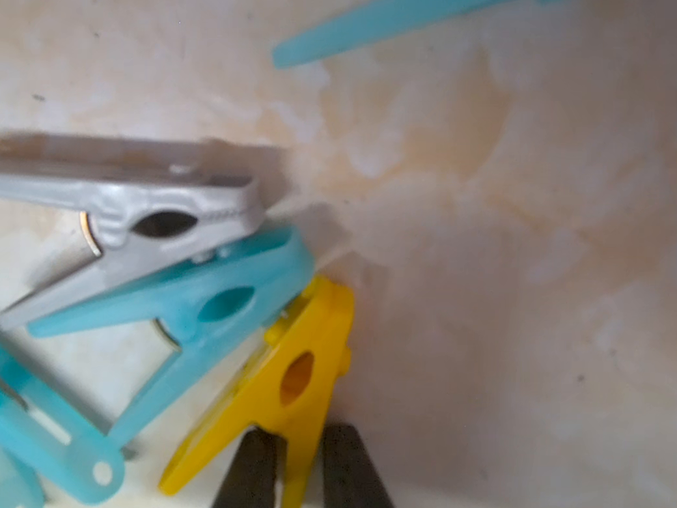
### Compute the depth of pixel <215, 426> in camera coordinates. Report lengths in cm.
Measured from the camera, pixel <215, 426> is 9.0 cm away.

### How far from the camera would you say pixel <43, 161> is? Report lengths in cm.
From where the picture was taken, pixel <43, 161> is about 7.7 cm away.

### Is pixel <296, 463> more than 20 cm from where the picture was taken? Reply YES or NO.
NO

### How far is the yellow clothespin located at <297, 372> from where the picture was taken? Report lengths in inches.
The yellow clothespin located at <297, 372> sits 3.5 in from the camera.

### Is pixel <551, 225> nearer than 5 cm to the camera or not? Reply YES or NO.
NO

